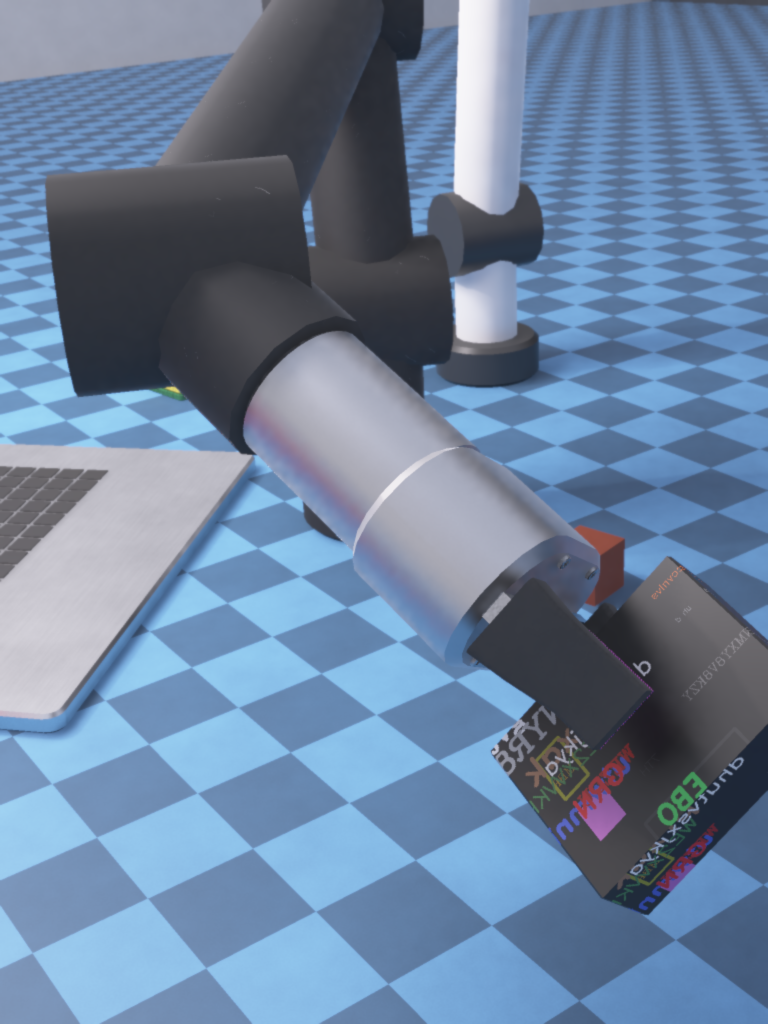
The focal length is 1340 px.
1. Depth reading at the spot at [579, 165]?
1.989 metres
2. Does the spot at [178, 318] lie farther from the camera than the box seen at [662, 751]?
yep
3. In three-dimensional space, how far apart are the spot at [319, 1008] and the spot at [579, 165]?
1.662 metres
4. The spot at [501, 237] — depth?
1.092 metres
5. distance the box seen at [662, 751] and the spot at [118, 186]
0.272 metres
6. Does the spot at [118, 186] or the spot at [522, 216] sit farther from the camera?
the spot at [522, 216]
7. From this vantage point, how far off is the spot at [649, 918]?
0.552 metres
